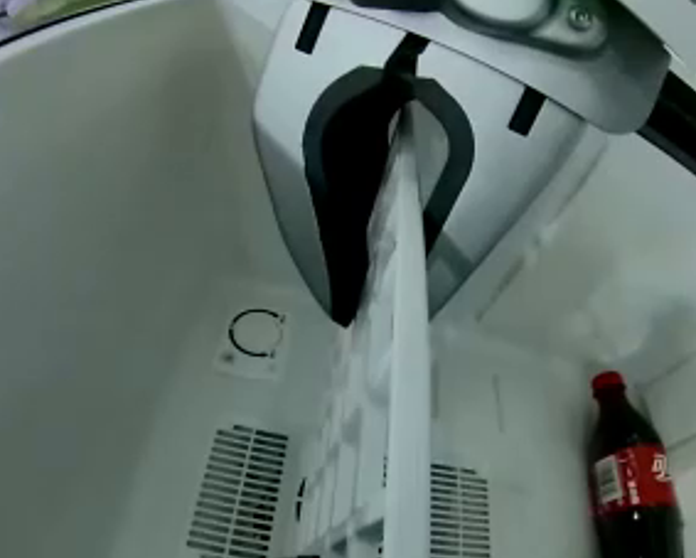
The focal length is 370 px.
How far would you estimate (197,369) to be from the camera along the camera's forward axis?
0.239 m

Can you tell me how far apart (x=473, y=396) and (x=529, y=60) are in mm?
246

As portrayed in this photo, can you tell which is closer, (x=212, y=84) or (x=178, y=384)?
(x=212, y=84)

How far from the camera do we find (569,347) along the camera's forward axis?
315 mm

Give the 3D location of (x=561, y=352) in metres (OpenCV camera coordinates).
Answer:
(0.204, 0.061, 0.321)

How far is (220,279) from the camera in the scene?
0.288 meters

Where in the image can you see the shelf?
(389, 475)

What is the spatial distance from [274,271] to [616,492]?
0.316m

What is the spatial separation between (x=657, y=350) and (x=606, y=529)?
0.547 ft

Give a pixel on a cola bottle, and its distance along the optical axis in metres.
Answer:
[640, 497], 0.191 metres

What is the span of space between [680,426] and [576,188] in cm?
20.8

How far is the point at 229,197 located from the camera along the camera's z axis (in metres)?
0.258

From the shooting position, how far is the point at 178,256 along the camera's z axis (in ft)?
0.702

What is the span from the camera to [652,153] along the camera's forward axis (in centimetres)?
20.6

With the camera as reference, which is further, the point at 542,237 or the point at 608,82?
the point at 542,237

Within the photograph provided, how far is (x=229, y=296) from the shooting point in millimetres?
290

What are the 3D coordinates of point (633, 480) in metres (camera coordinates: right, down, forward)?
(0.210, 0.132, 0.201)

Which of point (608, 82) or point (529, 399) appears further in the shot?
point (529, 399)

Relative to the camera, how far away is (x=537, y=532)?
0.678 ft
